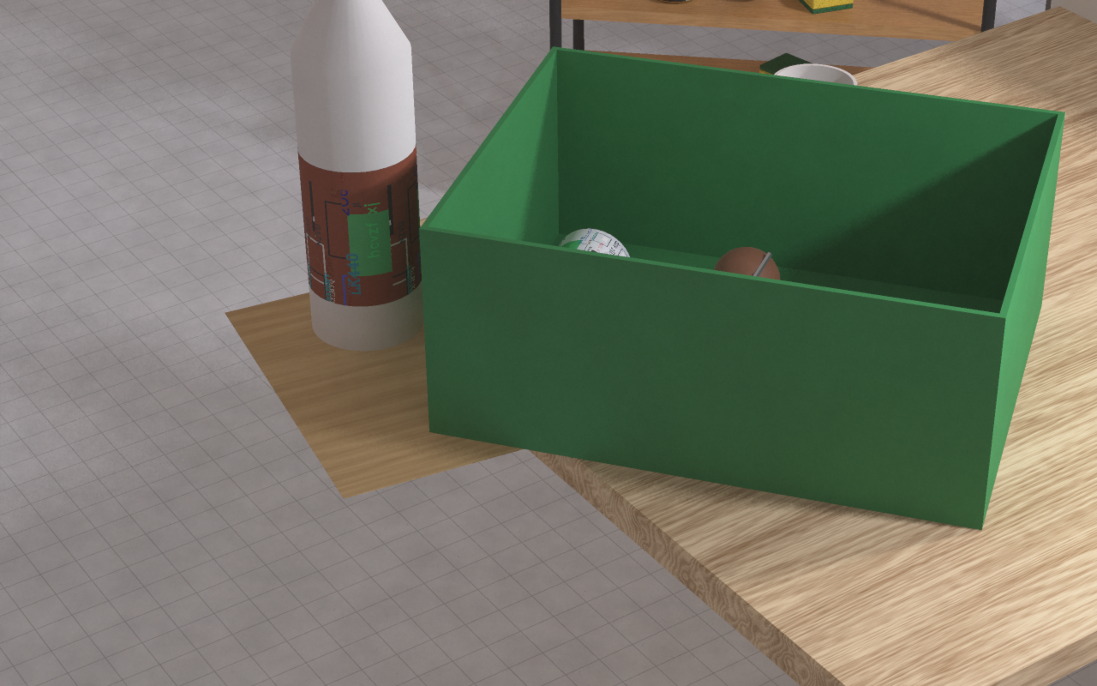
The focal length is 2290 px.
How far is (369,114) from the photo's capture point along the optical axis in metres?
1.647

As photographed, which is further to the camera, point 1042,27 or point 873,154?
point 1042,27

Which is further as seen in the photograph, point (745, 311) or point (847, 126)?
point (847, 126)

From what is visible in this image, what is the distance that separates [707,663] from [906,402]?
0.902m

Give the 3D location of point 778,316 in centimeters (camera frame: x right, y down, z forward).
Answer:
(15.2, -1.7, 151.6)

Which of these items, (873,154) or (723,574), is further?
(873,154)

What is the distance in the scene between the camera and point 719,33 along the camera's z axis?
3.644 metres

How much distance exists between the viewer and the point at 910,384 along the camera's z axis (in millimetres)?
1512

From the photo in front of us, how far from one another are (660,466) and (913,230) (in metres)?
0.323

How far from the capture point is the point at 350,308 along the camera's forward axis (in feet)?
5.687

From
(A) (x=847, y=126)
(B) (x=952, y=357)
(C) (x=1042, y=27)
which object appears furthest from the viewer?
(C) (x=1042, y=27)

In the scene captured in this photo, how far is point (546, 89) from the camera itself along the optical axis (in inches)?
70.61

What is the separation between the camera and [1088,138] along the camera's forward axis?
2.029m

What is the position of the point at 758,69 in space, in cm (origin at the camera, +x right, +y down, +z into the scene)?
(28.8, -37.6, 315.2)

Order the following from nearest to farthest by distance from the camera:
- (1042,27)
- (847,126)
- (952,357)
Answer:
(952,357) → (847,126) → (1042,27)

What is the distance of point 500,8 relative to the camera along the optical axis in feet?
12.259

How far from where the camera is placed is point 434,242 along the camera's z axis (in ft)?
5.153

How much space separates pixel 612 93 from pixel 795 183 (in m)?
0.161

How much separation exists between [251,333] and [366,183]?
17.8cm

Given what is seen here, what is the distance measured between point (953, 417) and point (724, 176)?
37.4cm

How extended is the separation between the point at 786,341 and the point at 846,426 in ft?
0.244

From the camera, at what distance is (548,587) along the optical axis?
8.129 feet

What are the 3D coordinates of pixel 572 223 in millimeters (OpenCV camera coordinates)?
(19, -98, 1885)
